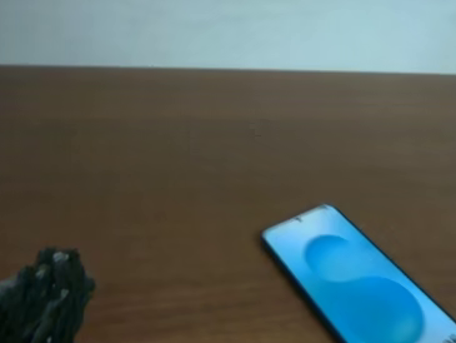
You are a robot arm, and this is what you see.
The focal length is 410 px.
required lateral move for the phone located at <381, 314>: Right
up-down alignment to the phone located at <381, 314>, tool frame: 6.4 in down
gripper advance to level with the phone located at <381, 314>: 4.7 in
